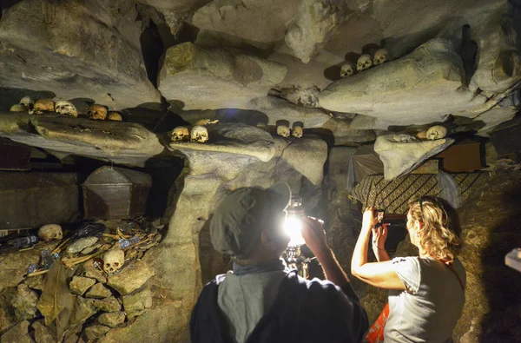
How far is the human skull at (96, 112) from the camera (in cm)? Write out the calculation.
Edges: (87, 112), (107, 112)
Physical size ≈ 33.9 cm
Apparent size = 107 - 87 = 20 px
Focal length ≈ 240 px
Depth = focal length * physical size / apparent size = 240 * 33.9 / 20 = 406.8 cm
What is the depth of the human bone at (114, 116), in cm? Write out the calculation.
Edges: (106, 117), (122, 118)
Physical size ≈ 28.4 cm
Apparent size = sqrt((122 - 106)^2 + (118 - 117)^2) = 16 px
Depth = focal length * physical size / apparent size = 240 * 28.4 / 16 = 426.0 cm
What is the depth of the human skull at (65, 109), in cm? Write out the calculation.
Edges: (55, 107), (78, 111)
Physical size ≈ 36.3 cm
Apparent size = sqrt((78 - 55)^2 + (111 - 107)^2) = 23 px
Depth = focal length * physical size / apparent size = 240 * 36.3 / 23 = 378.8 cm
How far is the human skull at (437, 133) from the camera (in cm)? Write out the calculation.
Edges: (425, 134), (447, 130)
Physical size ≈ 39.2 cm
Apparent size = sqrt((447 - 425)^2 + (134 - 130)^2) = 22 px
Depth = focal length * physical size / apparent size = 240 * 39.2 / 22 = 427.6 cm
